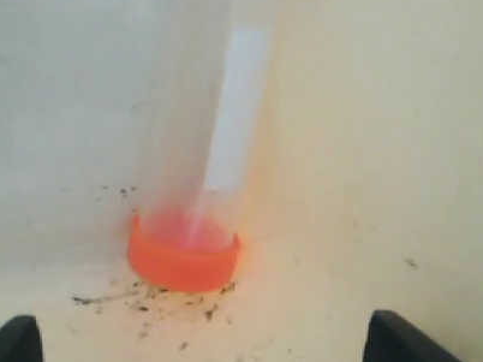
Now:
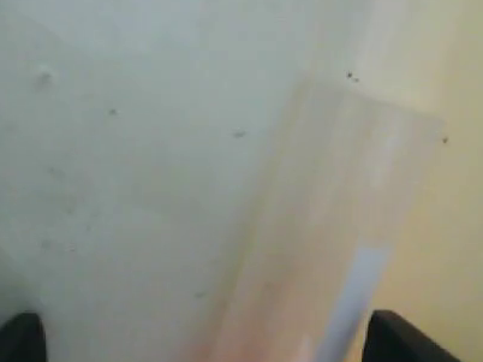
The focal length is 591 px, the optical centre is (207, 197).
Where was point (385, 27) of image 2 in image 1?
out of view
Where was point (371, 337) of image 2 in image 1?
on the gripper
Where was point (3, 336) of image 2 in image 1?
on the gripper
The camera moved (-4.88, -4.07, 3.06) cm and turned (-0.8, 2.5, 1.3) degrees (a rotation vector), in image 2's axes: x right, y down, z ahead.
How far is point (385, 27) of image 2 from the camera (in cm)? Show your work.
Same point in image 1: out of view, so can't triangulate
Estimated depth ≈ 12.4 cm
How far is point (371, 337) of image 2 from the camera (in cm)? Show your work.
Same point in image 1: it moves with the camera, so can't triangulate
Estimated depth ≈ 11.5 cm
